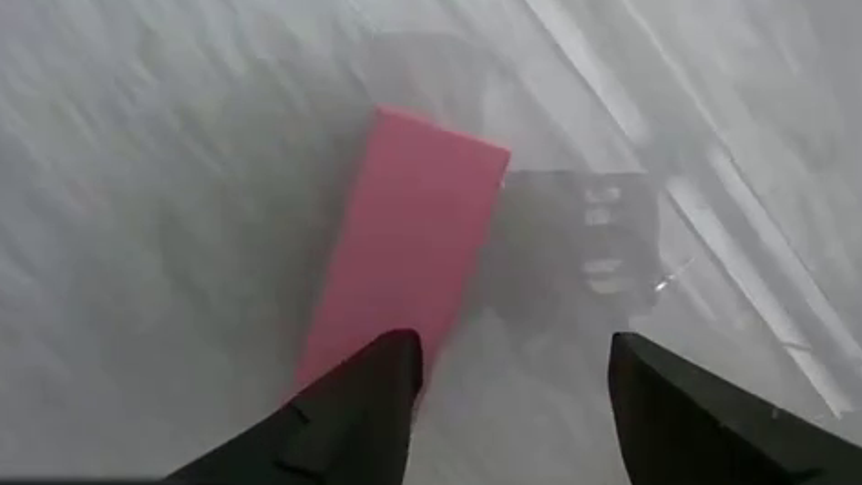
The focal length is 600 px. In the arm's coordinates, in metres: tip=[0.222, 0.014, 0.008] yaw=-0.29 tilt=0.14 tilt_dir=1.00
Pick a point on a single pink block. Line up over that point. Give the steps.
Single pink block: pixel (407, 247)
Where the gripper would land: (505, 321)
Offset right in the image ≈ -0.020 m
Offset up in the image ≈ 0.021 m
Image right, in the arm's axes = (cos(yaw), sin(yaw)) = (cos(-0.29), sin(-0.29)) = (0.958, -0.286)
Image up, in the arm's axes = (-sin(yaw), cos(yaw)) = (0.286, 0.958)
Move = offset right × image right + offset up × image up = -0.020 × (0.958, -0.286) + 0.021 × (0.286, 0.958) = (-0.013, 0.026) m
New position = tip + move = (0.222, 0.014) + (-0.013, 0.026) = (0.209, 0.040) m
Distance to move = √((-0.013)² + 0.026²) = 0.029 m
Lined up already (within 0.02 m)? 0.029 ≥ 0.02, so no
